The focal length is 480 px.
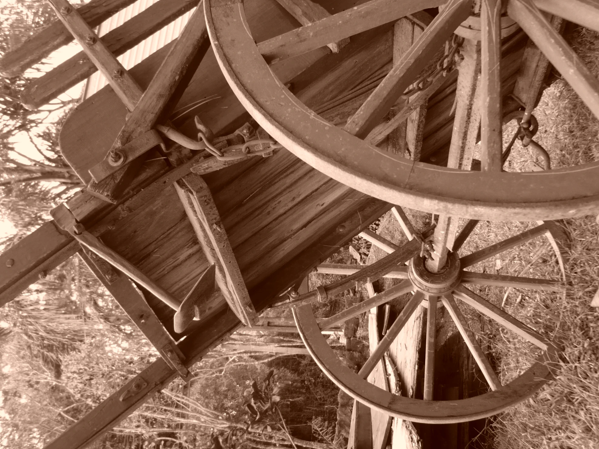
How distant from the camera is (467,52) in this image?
6.56ft

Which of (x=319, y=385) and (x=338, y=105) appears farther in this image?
(x=319, y=385)

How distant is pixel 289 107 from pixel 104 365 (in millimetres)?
8201

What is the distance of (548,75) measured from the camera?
264 cm

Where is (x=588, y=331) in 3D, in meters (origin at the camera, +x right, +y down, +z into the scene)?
(1.74, 0.65, 2.93)

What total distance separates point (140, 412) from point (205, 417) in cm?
127

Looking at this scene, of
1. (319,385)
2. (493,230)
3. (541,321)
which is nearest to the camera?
(541,321)

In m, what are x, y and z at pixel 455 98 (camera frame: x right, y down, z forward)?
(0.84, -0.68, 2.60)

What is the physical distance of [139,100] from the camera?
206 cm

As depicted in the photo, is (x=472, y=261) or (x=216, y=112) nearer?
(x=216, y=112)

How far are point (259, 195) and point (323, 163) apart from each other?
1395 millimetres

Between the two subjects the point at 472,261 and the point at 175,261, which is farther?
the point at 472,261

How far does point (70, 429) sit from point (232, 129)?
6.34 ft

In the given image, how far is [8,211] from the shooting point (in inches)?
296

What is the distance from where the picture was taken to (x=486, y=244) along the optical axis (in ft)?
17.7

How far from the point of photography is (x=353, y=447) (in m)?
5.47

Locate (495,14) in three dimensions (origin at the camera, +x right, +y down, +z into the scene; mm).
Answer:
(613, -660, 1512)

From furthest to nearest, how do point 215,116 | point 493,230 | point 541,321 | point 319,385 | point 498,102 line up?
point 319,385 → point 493,230 → point 541,321 → point 215,116 → point 498,102

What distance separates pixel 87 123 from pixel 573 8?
1971 mm

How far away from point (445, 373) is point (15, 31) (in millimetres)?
7640

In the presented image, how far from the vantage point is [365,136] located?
4.77ft

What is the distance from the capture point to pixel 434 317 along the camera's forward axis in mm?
3452

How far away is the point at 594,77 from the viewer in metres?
1.41
